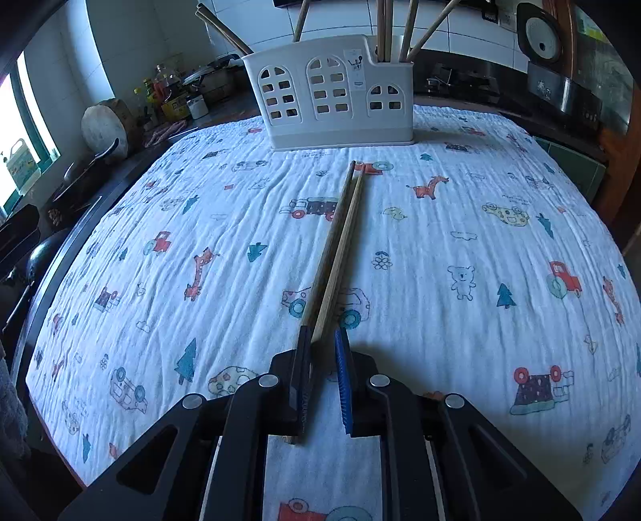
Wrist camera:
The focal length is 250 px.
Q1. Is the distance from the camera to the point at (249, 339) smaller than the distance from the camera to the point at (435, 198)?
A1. Yes.

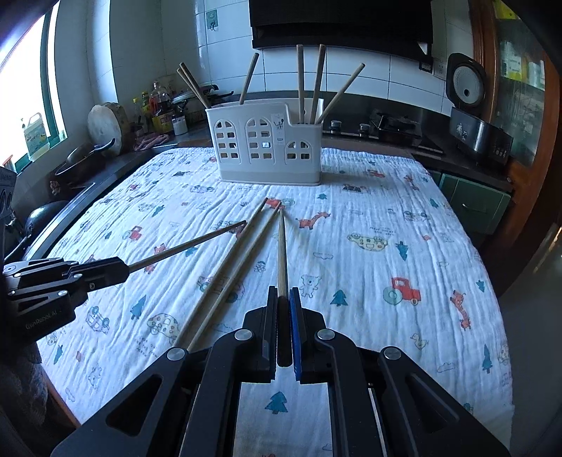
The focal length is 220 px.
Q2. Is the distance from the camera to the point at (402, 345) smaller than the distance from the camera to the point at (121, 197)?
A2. Yes.

